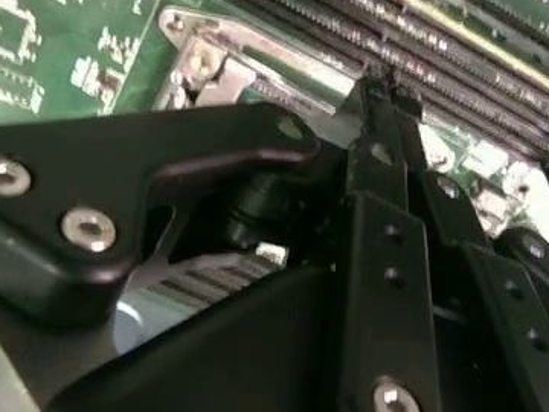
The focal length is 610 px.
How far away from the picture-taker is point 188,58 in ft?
0.58

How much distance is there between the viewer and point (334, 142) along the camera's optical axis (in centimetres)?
12.5

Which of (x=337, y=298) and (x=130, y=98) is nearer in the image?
(x=337, y=298)

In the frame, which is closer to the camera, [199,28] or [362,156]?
[362,156]

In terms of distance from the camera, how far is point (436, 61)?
0.559ft

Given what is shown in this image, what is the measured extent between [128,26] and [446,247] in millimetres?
121

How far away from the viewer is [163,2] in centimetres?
17.3

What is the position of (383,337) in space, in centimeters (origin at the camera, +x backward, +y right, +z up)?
(-7.3, 1.3, -1.6)

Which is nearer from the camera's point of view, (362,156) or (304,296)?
(304,296)

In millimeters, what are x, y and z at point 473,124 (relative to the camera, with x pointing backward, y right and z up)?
(-183, 62, 25)

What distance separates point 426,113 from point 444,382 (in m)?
0.12

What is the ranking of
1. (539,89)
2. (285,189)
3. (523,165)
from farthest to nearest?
(523,165) > (539,89) > (285,189)

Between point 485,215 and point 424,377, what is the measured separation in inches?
5.79

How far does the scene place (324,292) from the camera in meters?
0.09

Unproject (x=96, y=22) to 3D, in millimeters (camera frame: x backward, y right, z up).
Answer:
(-179, -52, 55)

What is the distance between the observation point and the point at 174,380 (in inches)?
2.61

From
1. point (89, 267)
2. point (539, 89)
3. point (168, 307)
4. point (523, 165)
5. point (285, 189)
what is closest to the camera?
point (89, 267)

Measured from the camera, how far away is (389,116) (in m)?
0.13

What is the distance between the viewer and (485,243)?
0.361 ft

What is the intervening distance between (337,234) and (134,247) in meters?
0.03

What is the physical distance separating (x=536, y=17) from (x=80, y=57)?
137 mm

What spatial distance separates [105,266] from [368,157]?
0.196 ft

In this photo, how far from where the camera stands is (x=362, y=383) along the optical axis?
0.07 meters
